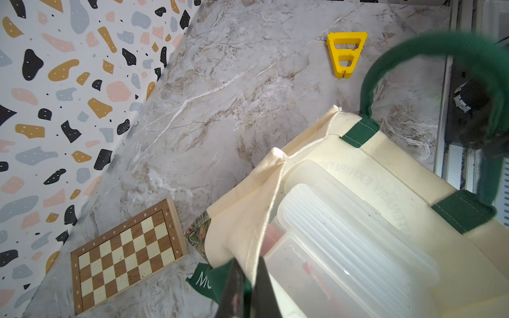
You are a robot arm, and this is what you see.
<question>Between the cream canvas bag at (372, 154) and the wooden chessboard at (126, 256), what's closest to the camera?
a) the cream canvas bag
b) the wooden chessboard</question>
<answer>a)</answer>
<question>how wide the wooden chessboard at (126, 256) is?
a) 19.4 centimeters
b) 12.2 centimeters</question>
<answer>b)</answer>
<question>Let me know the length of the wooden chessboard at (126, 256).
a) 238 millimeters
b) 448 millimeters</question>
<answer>a)</answer>
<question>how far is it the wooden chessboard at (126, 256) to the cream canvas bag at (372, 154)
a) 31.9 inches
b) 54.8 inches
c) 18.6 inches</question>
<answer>c)</answer>
